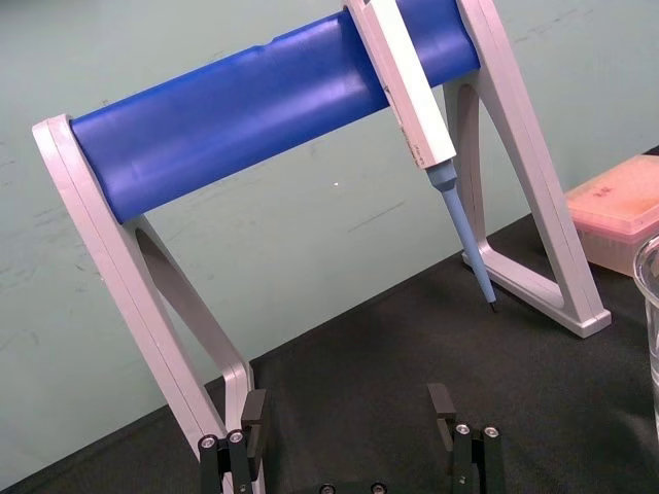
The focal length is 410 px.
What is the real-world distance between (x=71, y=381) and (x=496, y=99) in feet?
2.456

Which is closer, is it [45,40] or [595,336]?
[595,336]

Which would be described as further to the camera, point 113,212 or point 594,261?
point 594,261

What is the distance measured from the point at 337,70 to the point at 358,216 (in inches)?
17.07

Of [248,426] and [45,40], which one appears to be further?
[45,40]

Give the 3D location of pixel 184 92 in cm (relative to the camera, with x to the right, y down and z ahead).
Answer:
(-9.7, -10.1, 26.5)

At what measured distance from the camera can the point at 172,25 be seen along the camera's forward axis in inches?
22.43

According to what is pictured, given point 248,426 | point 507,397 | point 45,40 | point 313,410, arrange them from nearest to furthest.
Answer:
point 248,426
point 507,397
point 313,410
point 45,40

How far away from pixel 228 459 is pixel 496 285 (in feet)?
0.946

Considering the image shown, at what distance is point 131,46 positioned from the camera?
0.566 m

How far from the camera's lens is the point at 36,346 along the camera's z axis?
64.2 centimetres

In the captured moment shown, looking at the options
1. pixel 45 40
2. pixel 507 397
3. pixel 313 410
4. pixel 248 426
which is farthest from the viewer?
pixel 45 40

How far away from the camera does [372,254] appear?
720 mm

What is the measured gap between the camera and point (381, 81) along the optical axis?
10.00 inches

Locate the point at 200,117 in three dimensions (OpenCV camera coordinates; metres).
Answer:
(-0.087, -0.085, 0.267)

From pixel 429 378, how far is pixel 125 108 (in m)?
0.285

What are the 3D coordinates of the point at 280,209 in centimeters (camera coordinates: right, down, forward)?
(-8.5, -6.1, 66.6)

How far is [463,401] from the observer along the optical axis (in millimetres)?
273

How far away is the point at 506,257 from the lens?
383 mm

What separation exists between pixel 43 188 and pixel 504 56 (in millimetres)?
615

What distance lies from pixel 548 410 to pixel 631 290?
121 millimetres

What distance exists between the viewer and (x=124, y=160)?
0.267 metres

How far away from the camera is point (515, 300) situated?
1.116ft
